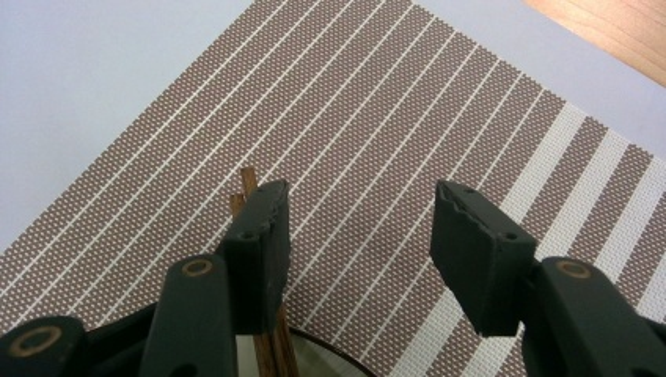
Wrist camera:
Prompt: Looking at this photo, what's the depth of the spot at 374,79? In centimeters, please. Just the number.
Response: 16.1

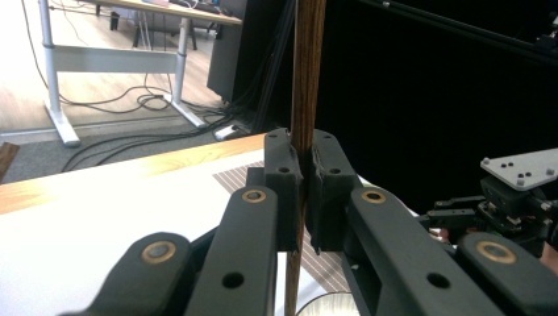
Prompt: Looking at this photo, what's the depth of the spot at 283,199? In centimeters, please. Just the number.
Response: 8.4

